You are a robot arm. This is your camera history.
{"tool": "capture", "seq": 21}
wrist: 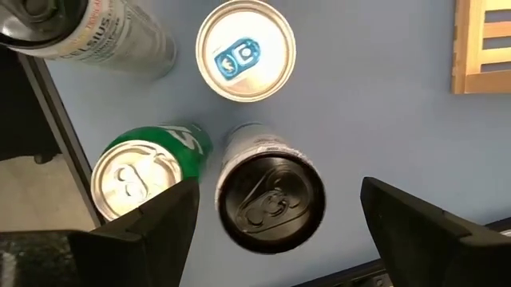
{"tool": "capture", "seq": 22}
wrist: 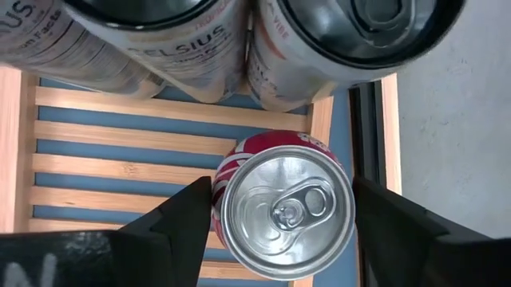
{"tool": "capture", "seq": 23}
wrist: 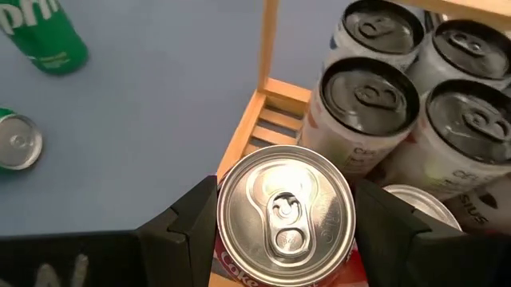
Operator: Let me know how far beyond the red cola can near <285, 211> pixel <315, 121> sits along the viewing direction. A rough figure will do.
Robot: 0.05m
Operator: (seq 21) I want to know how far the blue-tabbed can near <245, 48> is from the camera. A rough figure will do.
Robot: 0.13m
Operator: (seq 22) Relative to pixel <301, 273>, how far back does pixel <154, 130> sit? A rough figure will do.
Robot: 0.11m
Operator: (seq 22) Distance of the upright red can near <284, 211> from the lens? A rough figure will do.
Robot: 0.10m
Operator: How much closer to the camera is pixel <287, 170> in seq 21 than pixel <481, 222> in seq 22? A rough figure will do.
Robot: 1.00m
